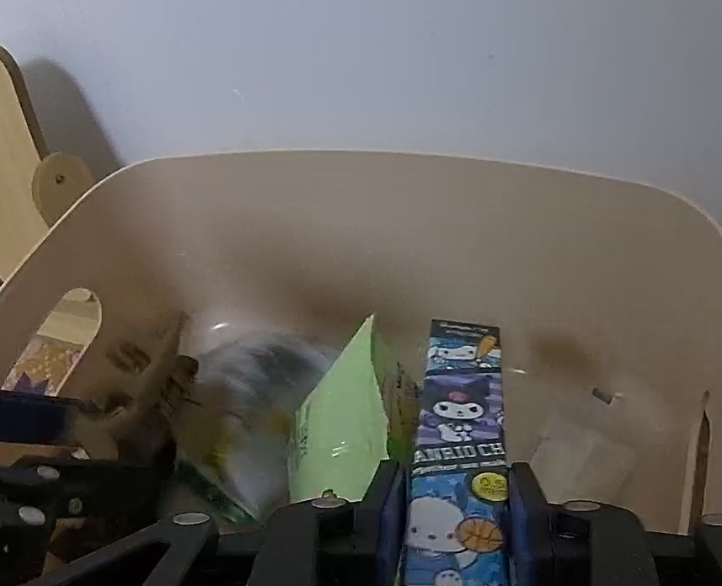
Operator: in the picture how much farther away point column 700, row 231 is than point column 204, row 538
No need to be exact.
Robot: 124 mm
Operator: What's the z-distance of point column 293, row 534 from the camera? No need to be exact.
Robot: 86 mm
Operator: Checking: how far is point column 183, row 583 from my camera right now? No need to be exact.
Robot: 72 mm
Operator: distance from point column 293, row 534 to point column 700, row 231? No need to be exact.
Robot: 190 mm
